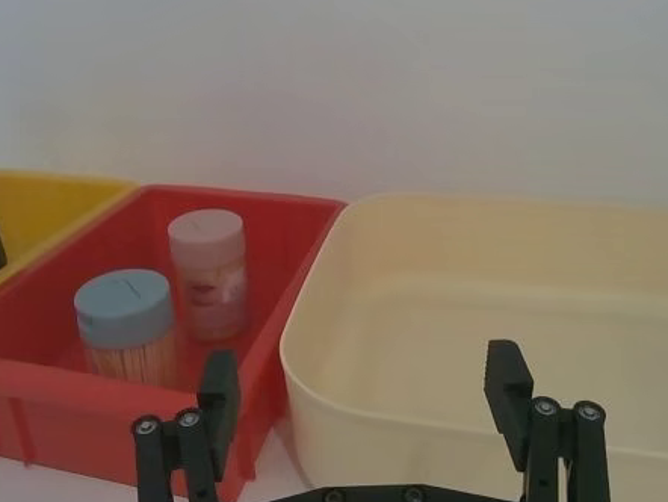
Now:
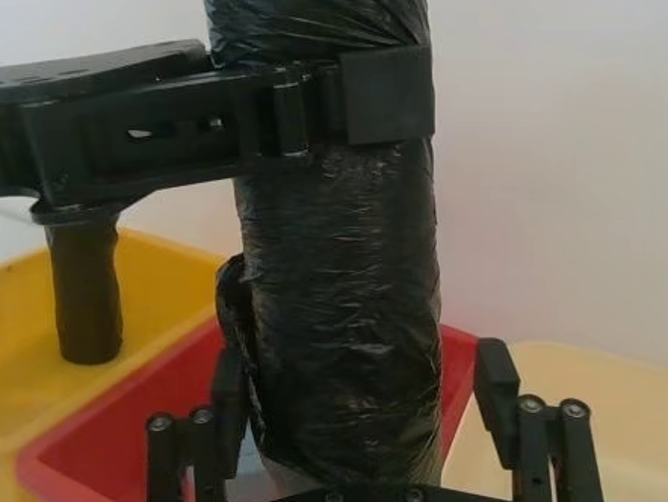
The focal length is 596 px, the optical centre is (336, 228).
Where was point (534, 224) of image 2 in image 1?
[374, 93]
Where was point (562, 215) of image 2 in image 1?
[397, 80]
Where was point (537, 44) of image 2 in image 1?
out of view
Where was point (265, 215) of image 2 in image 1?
moved
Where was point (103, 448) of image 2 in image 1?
[2, 338]
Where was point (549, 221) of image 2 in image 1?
[386, 87]
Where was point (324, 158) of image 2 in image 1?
moved
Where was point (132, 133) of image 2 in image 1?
moved
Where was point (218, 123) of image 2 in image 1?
moved
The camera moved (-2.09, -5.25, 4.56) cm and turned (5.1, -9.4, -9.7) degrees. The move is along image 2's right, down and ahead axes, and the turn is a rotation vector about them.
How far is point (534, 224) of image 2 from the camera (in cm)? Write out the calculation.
In image 1: (374, 93)
Lens distortion: small
With the camera's turn undone = (374, 93) rotated by (-5.1, 9.4, 9.7) degrees = (491, 162)
Parallax in y = 162 - 224 = -62 px
Pixels from centre = 162 - 228 = -66 px
Depth = (focal length × move down - pixels from centre × move ahead) / parallax = (596 × (-5.25) - (-66) × 4.56) / (-62) = (-3129 - (-300.96)) / (-62) = -2828.04 / (-62) = 45.6 cm
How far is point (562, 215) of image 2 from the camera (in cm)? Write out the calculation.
In image 1: (397, 80)
Lens distortion: small
With the camera's turn undone = (397, 80) rotated by (-5.1, 9.4, 9.7) degrees = (516, 152)
Parallax in y = 152 - 215 = -63 px
Pixels from centre = 152 - 228 = -76 px
Depth = (focal length × move down - pixels from centre × move ahead) / parallax = (596 × (-5.25) - (-76) × 4.56) / (-63) = (-3129 - (-346.56)) / (-63) = -2782.44 / (-63) = 44.2 cm
